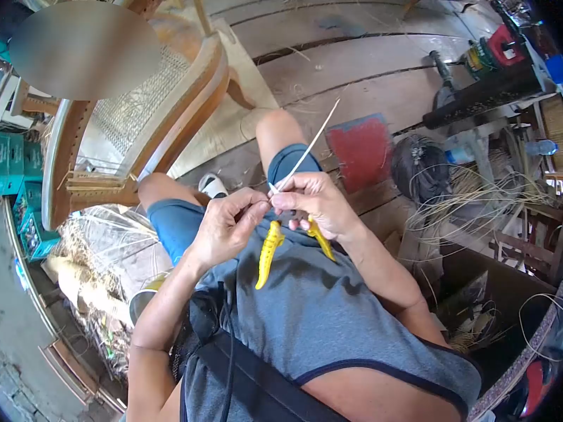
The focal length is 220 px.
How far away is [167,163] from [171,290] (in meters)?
0.384

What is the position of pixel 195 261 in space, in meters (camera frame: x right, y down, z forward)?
(-0.112, 0.066, 0.263)

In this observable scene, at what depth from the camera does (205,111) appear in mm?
505

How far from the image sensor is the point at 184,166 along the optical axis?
0.865 metres

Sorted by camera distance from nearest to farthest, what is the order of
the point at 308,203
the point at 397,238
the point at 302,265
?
the point at 308,203, the point at 302,265, the point at 397,238

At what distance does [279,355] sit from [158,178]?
45.6 cm

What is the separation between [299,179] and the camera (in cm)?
29.5

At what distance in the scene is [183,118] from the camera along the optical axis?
436 millimetres

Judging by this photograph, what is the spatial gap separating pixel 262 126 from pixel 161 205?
0.915 ft

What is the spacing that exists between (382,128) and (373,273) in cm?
82.2

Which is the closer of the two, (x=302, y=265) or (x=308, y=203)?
(x=308, y=203)

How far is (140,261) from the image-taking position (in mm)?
904

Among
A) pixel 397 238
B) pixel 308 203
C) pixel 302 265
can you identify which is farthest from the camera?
pixel 397 238

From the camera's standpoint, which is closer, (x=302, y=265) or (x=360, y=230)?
(x=360, y=230)

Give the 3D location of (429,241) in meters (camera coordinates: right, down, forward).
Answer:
(0.714, 0.143, 0.852)

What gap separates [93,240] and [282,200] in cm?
123.7

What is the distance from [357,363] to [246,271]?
0.776 feet

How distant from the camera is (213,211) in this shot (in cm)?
25.8

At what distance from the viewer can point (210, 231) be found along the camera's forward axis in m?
0.258

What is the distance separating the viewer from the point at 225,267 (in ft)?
1.394

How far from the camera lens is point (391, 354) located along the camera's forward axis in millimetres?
169

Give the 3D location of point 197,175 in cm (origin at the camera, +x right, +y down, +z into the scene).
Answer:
(-36.6, -15.5, 89.0)
